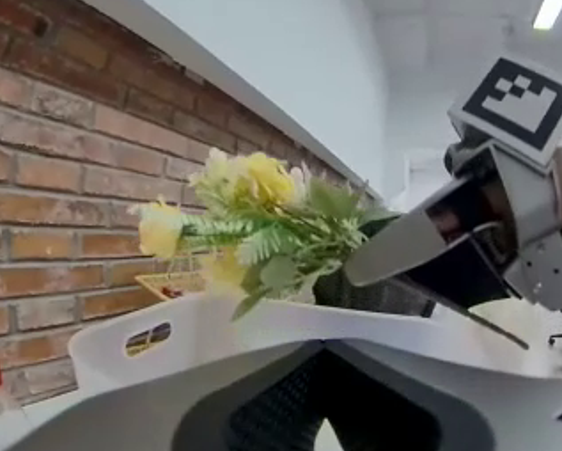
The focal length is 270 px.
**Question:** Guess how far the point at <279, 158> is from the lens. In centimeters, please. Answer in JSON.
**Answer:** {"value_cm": 101.0}

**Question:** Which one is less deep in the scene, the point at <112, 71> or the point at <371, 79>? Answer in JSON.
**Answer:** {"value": "point at <112, 71>"}

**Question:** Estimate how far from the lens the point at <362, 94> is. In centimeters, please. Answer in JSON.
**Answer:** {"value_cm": 156.8}

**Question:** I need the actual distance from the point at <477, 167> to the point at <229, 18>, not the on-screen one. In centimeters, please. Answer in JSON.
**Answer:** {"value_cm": 59.5}

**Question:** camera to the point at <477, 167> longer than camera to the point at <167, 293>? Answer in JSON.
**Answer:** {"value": false}

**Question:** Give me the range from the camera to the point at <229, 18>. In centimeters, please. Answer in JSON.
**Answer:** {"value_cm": 48.4}

